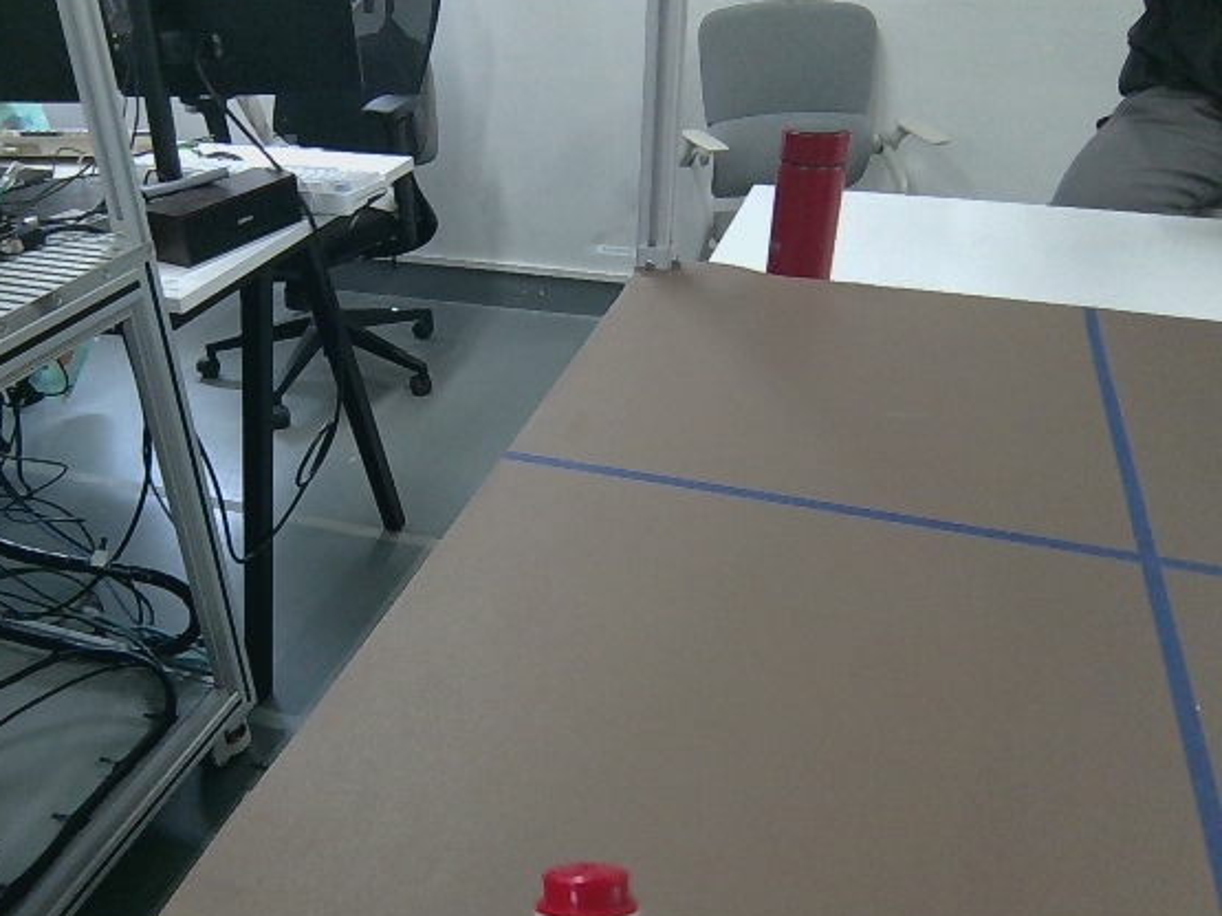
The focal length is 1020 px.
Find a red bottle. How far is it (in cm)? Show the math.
Pixel: (813, 157)
Edge pixels: (776, 198), (840, 206)
Size in pixels = √((840 − 776)² + (206 − 198)²) = 64 px
Physical size ≈ 6.0 cm
Distance = focal length × physical size / size in pixels = 1020 × 6.0 / 64 = 95.6 cm
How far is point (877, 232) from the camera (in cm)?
136.8
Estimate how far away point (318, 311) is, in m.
1.757
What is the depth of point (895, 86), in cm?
238.0
